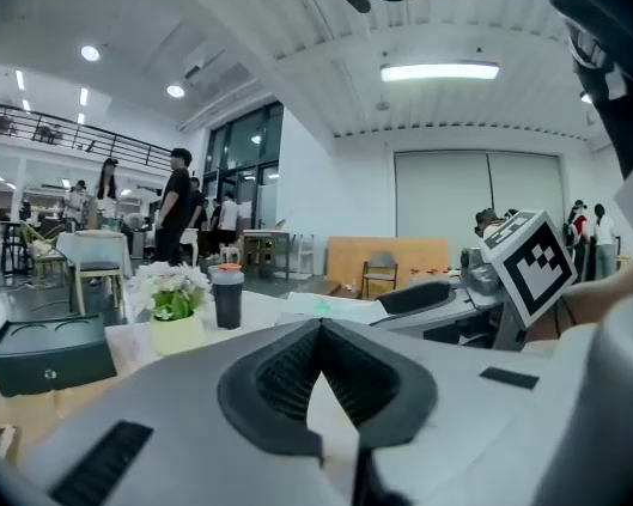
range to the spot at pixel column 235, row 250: 3.3m
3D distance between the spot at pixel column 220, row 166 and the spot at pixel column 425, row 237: 5.7m
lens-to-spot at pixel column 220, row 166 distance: 4.8m
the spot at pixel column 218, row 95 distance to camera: 3.8m
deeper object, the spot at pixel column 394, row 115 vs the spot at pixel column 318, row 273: the spot at pixel column 318, row 273
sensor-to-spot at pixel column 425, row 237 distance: 2.8m
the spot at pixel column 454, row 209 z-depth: 2.6m
